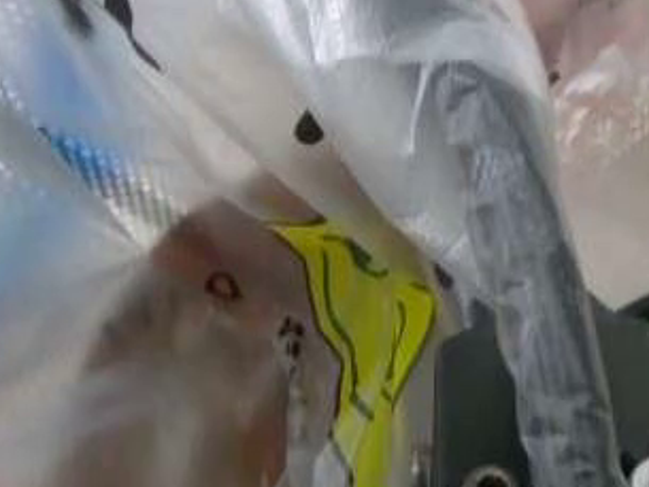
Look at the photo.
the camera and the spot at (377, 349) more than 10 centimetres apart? yep
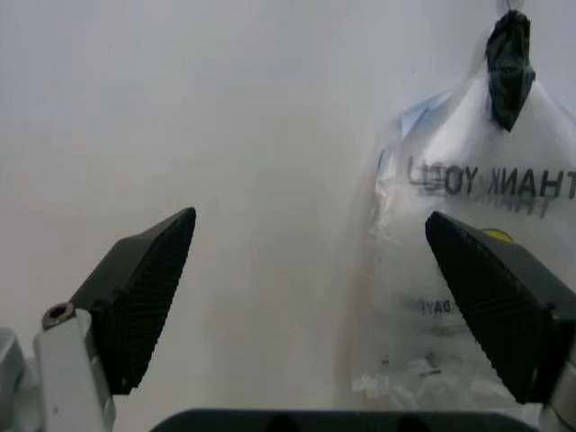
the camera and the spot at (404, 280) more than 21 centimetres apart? yep
